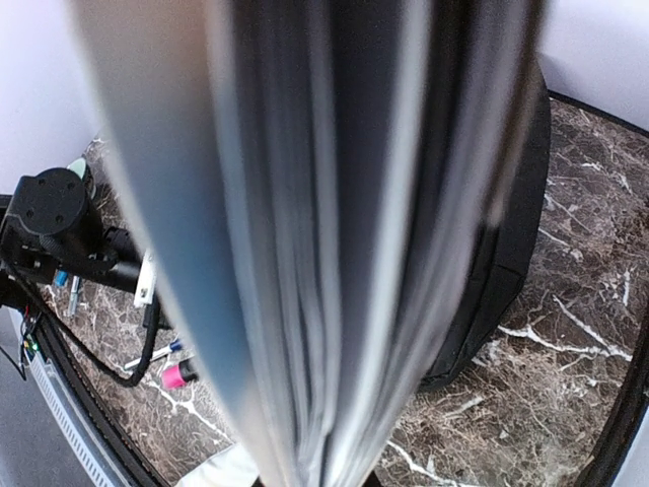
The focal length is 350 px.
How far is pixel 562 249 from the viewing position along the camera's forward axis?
309 millimetres

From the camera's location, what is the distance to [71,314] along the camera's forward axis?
0.52 m

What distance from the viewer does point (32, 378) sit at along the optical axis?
0.50 m

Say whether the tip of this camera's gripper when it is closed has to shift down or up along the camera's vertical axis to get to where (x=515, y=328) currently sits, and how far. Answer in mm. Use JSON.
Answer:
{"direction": "down", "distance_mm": 32}

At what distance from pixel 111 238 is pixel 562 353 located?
0.44 m

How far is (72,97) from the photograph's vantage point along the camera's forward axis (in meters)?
0.69

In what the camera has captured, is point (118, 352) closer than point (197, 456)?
No

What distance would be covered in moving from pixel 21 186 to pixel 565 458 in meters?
0.53

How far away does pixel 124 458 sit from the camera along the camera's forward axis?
380mm

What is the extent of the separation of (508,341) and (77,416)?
0.62 m

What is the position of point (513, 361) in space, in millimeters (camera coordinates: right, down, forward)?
(195, 115, 289)

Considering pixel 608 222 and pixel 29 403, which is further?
pixel 29 403

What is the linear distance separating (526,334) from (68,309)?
27.61 inches

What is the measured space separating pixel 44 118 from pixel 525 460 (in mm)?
1105

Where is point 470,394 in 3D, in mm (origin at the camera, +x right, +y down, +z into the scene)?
(150, 145, 293)

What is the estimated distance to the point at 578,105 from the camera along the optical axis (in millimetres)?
358

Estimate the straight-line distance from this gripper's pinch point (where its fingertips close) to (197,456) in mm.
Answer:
361

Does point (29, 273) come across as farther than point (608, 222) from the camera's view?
No

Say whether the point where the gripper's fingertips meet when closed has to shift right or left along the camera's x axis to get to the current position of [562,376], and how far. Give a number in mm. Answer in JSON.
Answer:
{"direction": "right", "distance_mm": 243}

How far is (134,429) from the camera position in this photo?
39.3 centimetres

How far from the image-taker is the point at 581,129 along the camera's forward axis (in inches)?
13.61

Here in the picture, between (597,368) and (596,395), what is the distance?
27 millimetres

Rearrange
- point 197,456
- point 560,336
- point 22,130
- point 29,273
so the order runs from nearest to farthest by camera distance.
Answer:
point 29,273
point 560,336
point 197,456
point 22,130

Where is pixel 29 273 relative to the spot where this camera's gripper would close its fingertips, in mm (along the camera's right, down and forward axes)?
(-254, -26, 143)

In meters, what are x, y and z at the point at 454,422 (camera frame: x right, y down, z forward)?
(0.135, 0.172, 0.286)

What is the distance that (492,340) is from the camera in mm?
305

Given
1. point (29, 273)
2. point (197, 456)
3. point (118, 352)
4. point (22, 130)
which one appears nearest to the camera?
point (29, 273)
